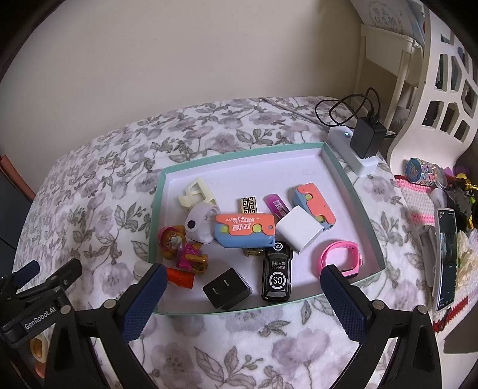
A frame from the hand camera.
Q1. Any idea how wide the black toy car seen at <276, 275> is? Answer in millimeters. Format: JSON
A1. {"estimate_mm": 31}

